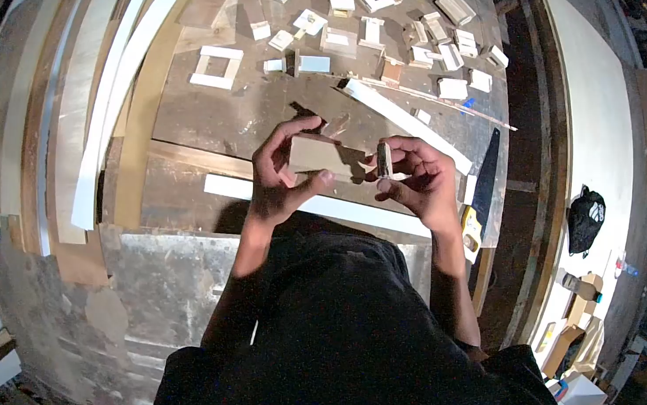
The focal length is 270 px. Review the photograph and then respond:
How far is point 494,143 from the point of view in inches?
26.78

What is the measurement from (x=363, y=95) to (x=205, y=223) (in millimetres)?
494

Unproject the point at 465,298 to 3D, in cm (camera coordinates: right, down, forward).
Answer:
(21.2, 13.8, 34.6)

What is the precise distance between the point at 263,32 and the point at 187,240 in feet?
3.515

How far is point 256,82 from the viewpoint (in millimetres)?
603

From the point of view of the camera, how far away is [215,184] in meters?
0.605

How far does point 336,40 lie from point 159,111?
469 millimetres

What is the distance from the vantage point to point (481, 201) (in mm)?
684

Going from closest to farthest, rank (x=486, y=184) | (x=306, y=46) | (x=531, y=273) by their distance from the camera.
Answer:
(x=306, y=46) → (x=486, y=184) → (x=531, y=273)

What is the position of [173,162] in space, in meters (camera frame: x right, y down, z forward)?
(-0.362, -0.104, 0.587)

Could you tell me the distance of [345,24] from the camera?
0.610 m

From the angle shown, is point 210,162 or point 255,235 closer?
point 255,235

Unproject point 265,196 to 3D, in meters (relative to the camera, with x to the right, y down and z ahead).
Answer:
(-0.067, -0.008, 0.313)

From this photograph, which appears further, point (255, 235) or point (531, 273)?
point (531, 273)

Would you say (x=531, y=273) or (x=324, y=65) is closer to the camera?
(x=324, y=65)

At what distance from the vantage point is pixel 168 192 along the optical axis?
0.592 metres

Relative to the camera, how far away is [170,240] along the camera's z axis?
1.247 meters

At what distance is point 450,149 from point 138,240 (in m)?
1.463

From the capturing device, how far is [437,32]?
608 mm

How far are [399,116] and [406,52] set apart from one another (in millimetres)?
196

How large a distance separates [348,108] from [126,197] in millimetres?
606

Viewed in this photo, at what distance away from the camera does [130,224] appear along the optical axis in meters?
0.576

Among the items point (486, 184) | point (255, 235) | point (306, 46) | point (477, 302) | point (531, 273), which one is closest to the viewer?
point (255, 235)
